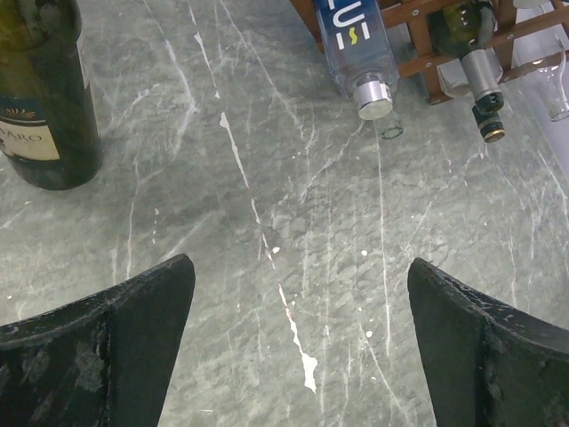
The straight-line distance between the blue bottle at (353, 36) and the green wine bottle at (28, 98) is 26.1 cm.
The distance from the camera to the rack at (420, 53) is 48.8 cm.
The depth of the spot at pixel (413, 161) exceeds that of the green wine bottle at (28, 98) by 29.6 cm.
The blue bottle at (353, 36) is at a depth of 35.1 cm.
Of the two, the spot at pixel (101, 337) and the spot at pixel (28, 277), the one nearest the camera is the spot at pixel (101, 337).
